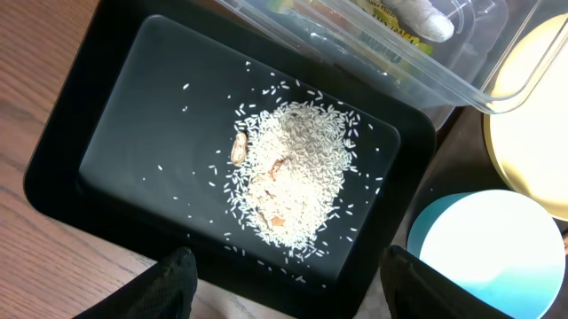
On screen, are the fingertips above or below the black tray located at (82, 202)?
below

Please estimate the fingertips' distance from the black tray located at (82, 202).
9 inches

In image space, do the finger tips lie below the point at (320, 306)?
no

